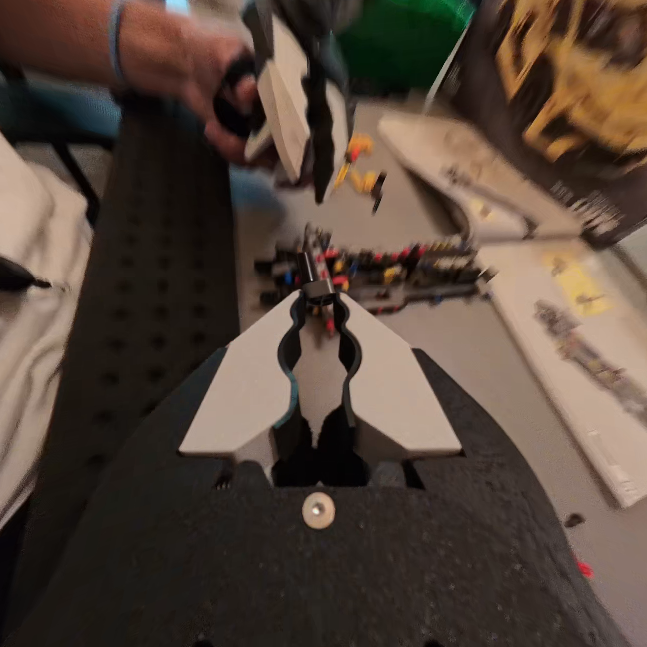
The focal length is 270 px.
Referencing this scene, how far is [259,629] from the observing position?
0.038 m

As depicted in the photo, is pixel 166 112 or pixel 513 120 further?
pixel 513 120

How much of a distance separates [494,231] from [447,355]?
168 mm

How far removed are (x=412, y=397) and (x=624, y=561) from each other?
0.258 meters

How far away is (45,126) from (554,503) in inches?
23.12

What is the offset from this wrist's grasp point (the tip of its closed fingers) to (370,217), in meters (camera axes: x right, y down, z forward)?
(0.053, -0.103, 0.152)

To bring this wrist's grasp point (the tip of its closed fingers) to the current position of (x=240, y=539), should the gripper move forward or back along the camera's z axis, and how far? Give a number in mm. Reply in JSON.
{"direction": "back", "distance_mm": 106}

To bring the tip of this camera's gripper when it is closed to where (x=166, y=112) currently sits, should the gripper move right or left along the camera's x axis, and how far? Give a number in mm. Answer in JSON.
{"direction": "left", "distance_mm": 162}

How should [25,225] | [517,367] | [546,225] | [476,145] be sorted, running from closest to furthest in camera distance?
[25,225] → [517,367] → [546,225] → [476,145]

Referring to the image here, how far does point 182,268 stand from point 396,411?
0.190 metres

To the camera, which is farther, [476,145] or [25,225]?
[476,145]

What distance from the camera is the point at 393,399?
0.076 metres

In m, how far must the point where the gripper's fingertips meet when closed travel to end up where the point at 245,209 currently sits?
0.172

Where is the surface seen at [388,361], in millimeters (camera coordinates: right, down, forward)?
(21, 12, 90)

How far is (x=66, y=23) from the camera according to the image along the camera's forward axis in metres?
0.233

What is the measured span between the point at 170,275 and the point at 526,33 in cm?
54.7

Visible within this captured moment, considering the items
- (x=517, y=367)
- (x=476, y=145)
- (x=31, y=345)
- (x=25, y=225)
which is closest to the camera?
(x=31, y=345)

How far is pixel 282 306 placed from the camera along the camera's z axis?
0.118 meters

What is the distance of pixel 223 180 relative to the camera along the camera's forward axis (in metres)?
0.259

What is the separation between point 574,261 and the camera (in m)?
0.335

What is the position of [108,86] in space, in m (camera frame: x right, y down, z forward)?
(-0.215, -0.237, 0.272)

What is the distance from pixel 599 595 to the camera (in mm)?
175

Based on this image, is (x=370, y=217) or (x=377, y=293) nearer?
(x=377, y=293)

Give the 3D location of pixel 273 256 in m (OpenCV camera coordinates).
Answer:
(-0.046, -0.062, 0.250)

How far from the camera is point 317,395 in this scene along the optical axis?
198 mm

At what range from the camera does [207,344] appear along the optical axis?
0.178m

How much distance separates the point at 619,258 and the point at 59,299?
0.616 metres
